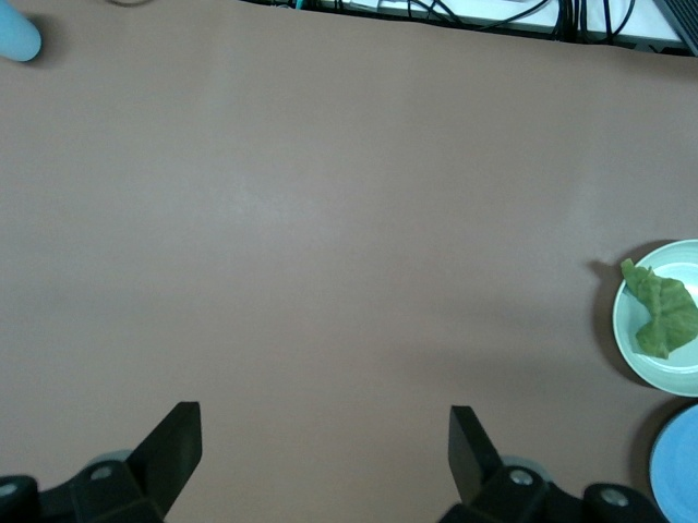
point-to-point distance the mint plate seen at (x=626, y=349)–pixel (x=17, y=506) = 62.5 centimetres
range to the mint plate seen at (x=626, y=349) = 54.4 centimetres
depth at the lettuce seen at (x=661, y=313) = 53.3 centimetres
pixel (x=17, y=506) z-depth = 9.4 centimetres
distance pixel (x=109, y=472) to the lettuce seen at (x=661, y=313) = 62.4 centimetres
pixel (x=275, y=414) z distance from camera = 58.7 centimetres
